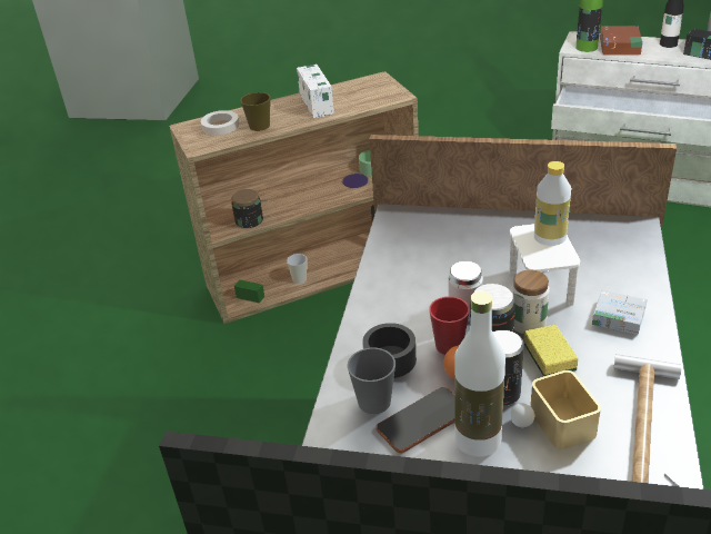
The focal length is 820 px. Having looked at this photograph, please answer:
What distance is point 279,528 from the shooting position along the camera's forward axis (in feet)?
2.919

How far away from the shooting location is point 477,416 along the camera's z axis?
127.1 cm

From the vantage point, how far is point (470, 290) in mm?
1534

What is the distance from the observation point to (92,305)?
2.833 metres

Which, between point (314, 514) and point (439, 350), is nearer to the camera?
point (314, 514)

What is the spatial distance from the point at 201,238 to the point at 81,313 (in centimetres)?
55.7

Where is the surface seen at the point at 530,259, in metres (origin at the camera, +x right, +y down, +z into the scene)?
(0.332, -0.014, 1.559)

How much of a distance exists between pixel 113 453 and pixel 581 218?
1413mm

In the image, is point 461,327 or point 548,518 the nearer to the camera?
point 548,518

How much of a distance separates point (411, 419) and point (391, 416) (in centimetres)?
3.5

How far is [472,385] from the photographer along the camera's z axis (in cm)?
123.3

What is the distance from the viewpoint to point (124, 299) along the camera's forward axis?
284.5 cm

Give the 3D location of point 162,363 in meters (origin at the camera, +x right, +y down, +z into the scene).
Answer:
(-0.604, 0.301, 2.573)

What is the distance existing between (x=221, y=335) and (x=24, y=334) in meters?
0.672

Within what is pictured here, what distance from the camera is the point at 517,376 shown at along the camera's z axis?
1372 mm

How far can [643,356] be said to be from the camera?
1480 millimetres

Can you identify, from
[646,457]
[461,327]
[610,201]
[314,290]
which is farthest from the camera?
[314,290]

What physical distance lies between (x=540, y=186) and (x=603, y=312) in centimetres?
26.5

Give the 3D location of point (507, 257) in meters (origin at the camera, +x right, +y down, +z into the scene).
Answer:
(0.322, -0.020, 1.744)

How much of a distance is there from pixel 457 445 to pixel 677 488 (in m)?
0.614

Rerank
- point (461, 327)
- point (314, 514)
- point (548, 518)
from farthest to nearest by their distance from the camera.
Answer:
point (461, 327), point (314, 514), point (548, 518)

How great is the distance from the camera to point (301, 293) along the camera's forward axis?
277.7 centimetres
